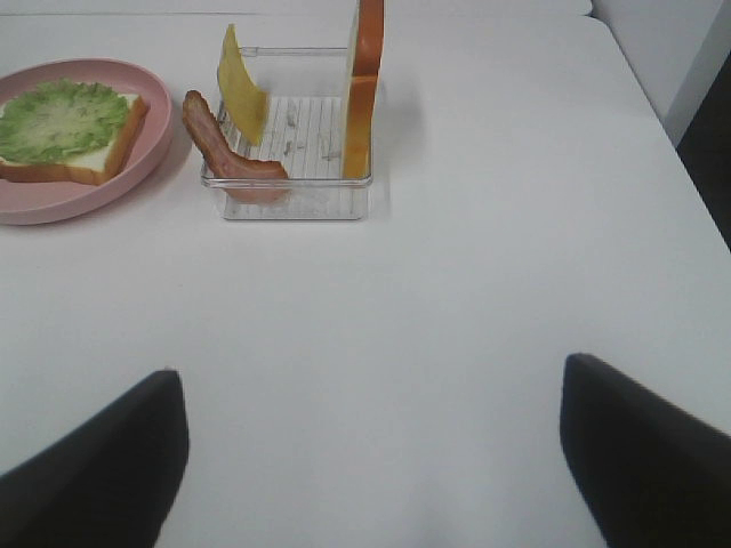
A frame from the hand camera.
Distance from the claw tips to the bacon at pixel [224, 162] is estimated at 365mm.
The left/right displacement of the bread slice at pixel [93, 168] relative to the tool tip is 221mm left.
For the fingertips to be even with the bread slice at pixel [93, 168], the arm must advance 380mm.
